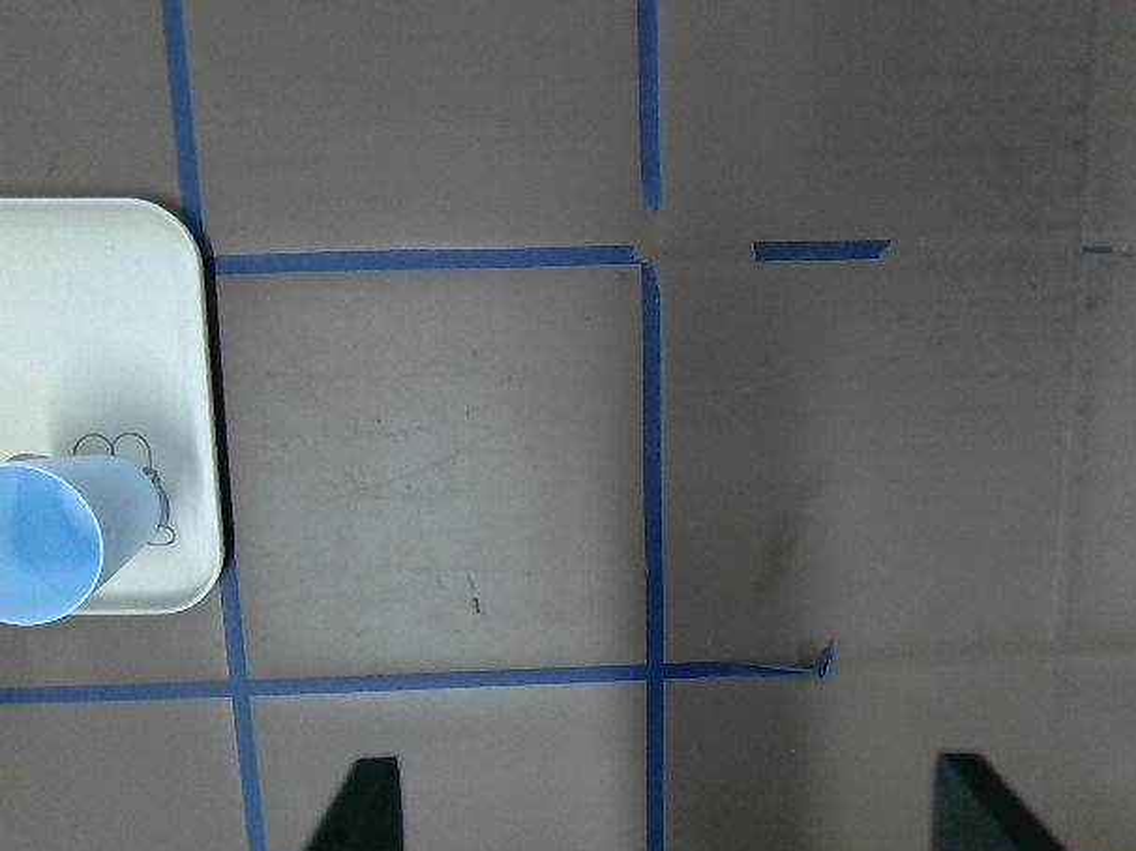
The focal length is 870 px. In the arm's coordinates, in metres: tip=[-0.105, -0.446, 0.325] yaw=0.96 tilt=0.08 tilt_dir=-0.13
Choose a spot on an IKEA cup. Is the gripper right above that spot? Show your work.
IKEA cup: at (51, 552)
Going straight down, the gripper lands at: (605, 453)
Offset right in the picture ≈ -0.288 m
Offset up in the picture ≈ -0.042 m
Picture right, in the arm's axes = (cos(yaw), sin(yaw)) = (cos(0.96), sin(0.96)) = (0.574, 0.819)
Picture up, in the arm's axes = (-sin(yaw), cos(yaw)) = (-0.819, 0.574)
Move = offset right * picture right + offset up * picture up = -0.288 * (0.574, 0.819) + (-0.042) * (-0.819, 0.574) = (-0.131, -0.260) m
New position = tip + move = (-0.105, -0.446) + (-0.131, -0.260) = (-0.236, -0.706) m
Length of the move = sqrt((-0.131)^2 + (-0.260)^2) = 0.291 m
Lined up (within 0.02 m)? 0.291 >= 0.02, so no
